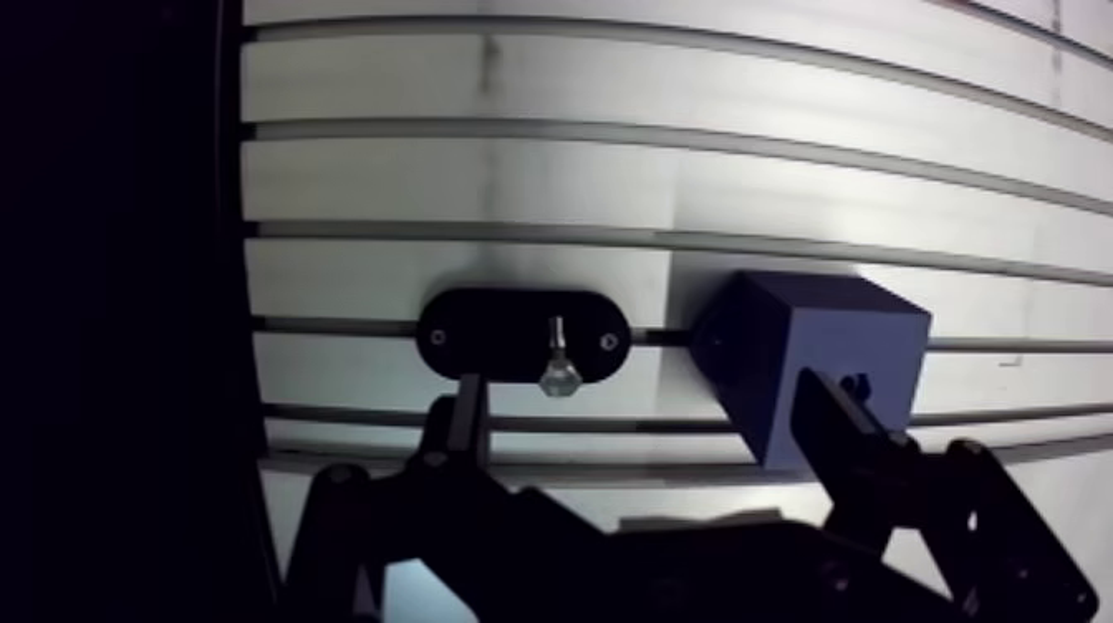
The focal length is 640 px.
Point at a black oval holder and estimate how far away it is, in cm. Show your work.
Location: (481, 323)
Endpoints: (418, 332), (630, 339)
Span in the image = sqrt((630 - 418)**2 + (339 - 332)**2) = 212 px
Real span ~ 10.2 cm
Depth = focal length * real span / span in the image = 640 * 10.2 / 212 = 30.8 cm
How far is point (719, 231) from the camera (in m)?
0.302
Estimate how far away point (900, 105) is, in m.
0.282
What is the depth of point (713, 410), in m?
0.330
